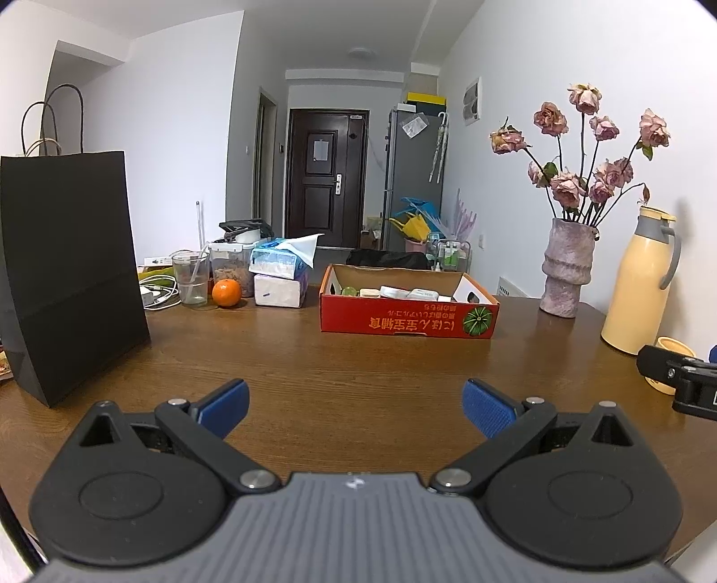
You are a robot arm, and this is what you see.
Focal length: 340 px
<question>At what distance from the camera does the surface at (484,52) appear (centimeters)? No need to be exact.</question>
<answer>179 centimeters</answer>
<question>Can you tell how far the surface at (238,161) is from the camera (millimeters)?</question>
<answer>2907 millimeters</answer>
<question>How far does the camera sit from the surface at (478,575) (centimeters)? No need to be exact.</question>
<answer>3 centimeters</answer>
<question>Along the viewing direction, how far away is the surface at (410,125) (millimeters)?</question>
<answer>2930 millimeters</answer>
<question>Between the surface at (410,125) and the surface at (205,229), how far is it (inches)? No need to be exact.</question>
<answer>86 inches</answer>
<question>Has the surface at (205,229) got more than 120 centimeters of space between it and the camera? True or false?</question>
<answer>true</answer>
